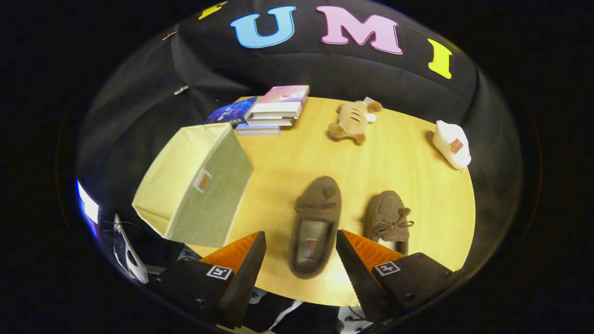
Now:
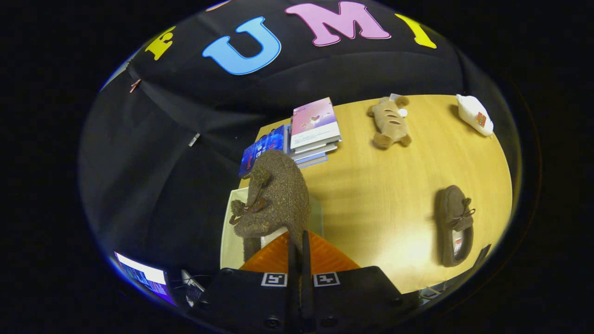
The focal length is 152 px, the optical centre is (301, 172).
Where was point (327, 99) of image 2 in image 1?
[306, 86]
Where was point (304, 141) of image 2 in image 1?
[264, 109]
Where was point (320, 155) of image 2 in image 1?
[273, 127]
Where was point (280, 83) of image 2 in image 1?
[276, 63]
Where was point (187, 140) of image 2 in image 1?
[175, 88]
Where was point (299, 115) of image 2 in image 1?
[274, 91]
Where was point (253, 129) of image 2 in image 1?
[234, 96]
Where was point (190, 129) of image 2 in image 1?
[183, 80]
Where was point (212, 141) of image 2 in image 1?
[194, 95]
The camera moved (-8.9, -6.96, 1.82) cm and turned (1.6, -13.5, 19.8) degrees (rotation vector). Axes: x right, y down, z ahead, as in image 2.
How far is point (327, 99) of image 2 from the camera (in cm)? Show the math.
Same point in image 1: (306, 86)
Lens distortion: too large to triangulate
Estimated depth ≈ 53.9 cm
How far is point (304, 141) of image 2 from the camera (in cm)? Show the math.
Same point in image 1: (264, 109)
Lens distortion: too large to triangulate
Estimated depth ≈ 45.3 cm
